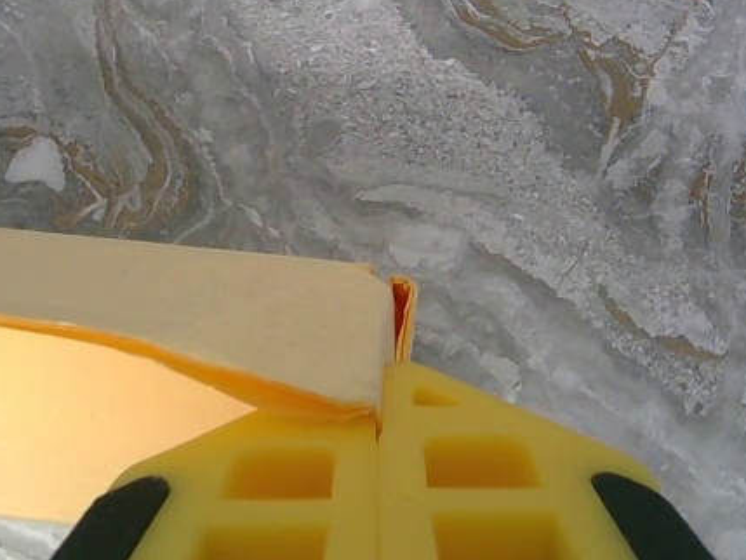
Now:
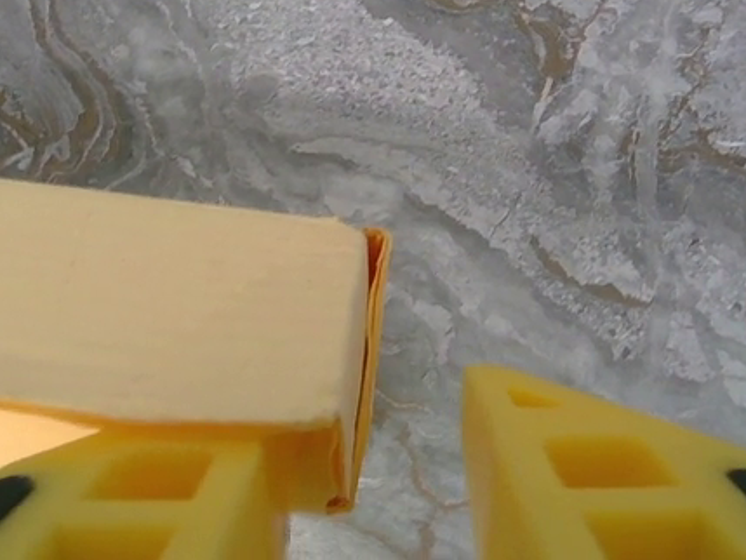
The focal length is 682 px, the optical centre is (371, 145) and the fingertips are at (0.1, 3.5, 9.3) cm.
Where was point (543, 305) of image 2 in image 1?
[612, 357]
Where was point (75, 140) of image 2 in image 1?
[146, 190]
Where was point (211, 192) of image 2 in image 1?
[278, 242]
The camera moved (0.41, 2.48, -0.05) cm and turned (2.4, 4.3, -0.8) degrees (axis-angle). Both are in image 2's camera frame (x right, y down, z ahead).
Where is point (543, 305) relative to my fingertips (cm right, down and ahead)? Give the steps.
In image 1: (612, 357)
Lens distortion: small
With the camera's turn undone = (612, 357) rotated by (-2.4, -4.3, 0.8) degrees = (556, 386)
Parallax in y = 386 − 305 = 81 px
Pixels from centre = 386 − 145 = 241 px
Depth = (focal length × move down − pixels from centre × move ahead) ÷ parallax = (682 × 2.48 − 241 × (-0.05)) ÷ 81 = (1691.36 − (-12.05)) ÷ 81 = 1703.41 ÷ 81 = 21.0 cm
Right of the camera = (x − centre x) × depth ÷ focal length = (543 − 371) × 21.0 ÷ 682 = 5.3 cm
Down from the camera = (y − centre y) × depth ÷ focal length = (305 − 145) × 21.0 ÷ 682 = 4.9 cm
From the fingertips = (right, down, depth) − fingertips = (5.3, 4.9, 21.0) − (0.1, 3.5, 9.3) = (5.2, 1.4, 11.7) cm
Would the fingertips close on that exact spot? no
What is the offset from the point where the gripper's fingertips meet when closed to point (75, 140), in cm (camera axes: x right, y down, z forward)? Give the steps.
In image 1: (146, 190)
Lens distortion: small
With the camera's turn undone = (146, 190) rotated by (-2.4, -4.3, 0.8) degrees = (86, 217)
Parallax in y = 217 − 140 = 77 px
Pixels from centre = 217 − 145 = 72 px
Depth = (focal length × move down − pixels from centre × move ahead) ÷ parallax = (682 × 2.48 − 72 × (-0.05)) ÷ 77 = (1691.36 − (-3.6)) ÷ 77 = 1694.96 ÷ 77 = 22.0 cm
Right of the camera = (x − centre x) × depth ÷ focal length = (75 − 371) × 22.0 ÷ 682 = -9.5 cm
Down from the camera = (y − centre y) × depth ÷ focal length = (140 − 145) × 22.0 ÷ 682 = -0.2 cm
From the fingertips = (right, down, depth) − fingertips = (-9.5, -0.2, 22.0) − (0.1, 3.5, 9.3) = (-9.6, -3.7, 12.7) cm
Would the fingertips close on that exact spot? no
